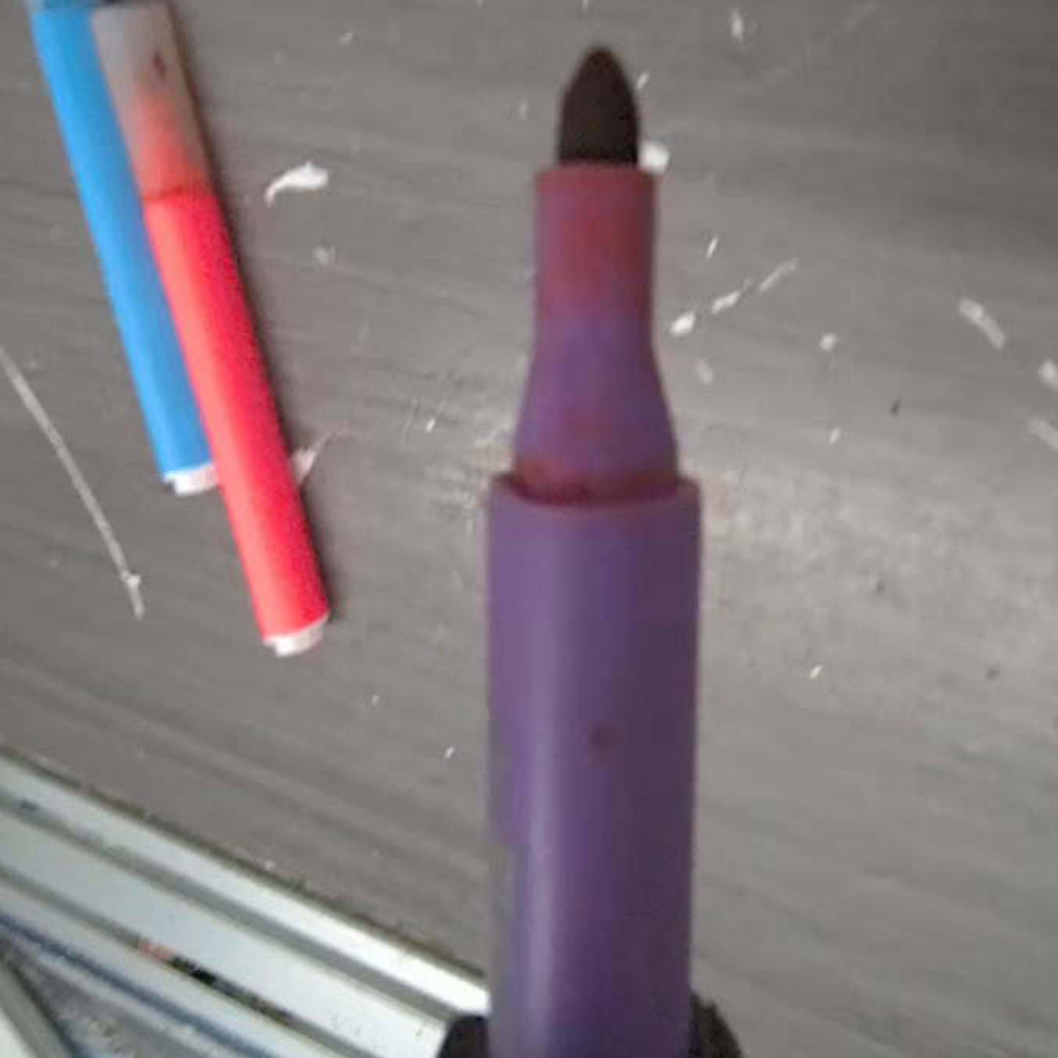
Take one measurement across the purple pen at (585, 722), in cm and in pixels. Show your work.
Physical size ≈ 1.3 cm
Edges: (493, 722), (694, 722)
Size in pixels = 694 − 493 = 201 px
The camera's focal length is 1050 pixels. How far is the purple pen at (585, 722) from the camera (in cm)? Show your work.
Depth = focal length × physical size ÷ size in pixels = 1050 × 1.3 ÷ 201 = 6.8 cm
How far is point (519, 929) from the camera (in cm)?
6.9
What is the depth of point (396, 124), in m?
0.206
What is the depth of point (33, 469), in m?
0.279
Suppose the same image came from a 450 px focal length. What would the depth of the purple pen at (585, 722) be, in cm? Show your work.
Depth = focal length × physical size ÷ size in pixels = 450 × 1.3 ÷ 201 = 2.9 cm
